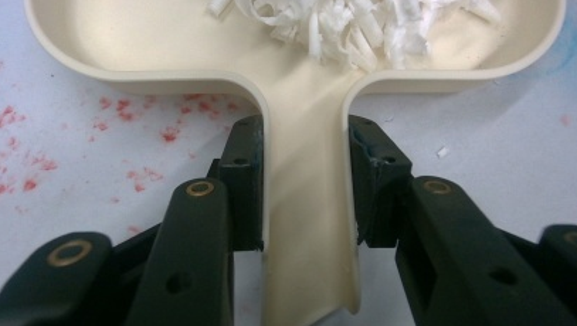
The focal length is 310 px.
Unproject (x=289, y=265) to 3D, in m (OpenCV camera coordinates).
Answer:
(0.000, 0.031, 0.092)

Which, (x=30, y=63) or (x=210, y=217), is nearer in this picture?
(x=210, y=217)

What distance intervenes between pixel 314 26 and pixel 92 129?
8.8 cm

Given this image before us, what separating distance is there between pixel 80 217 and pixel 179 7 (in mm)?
82

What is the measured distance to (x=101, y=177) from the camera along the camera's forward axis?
111 mm

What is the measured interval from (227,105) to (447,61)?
3.09 inches

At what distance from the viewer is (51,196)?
0.110 meters

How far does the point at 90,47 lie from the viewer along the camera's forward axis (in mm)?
101

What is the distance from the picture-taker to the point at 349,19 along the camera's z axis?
9.8 centimetres

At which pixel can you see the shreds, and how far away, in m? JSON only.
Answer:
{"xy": [355, 19], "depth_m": 0.099}

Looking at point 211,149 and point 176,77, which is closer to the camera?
point 176,77

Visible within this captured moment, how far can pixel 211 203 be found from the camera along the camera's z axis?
0.066m

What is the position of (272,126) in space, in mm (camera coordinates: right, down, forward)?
(-5, -12, 101)

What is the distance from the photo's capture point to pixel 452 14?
10.6 cm

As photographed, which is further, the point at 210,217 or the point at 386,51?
the point at 386,51

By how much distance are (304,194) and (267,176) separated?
0.045 ft

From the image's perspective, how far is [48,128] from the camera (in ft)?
0.370

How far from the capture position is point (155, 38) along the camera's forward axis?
0.104m
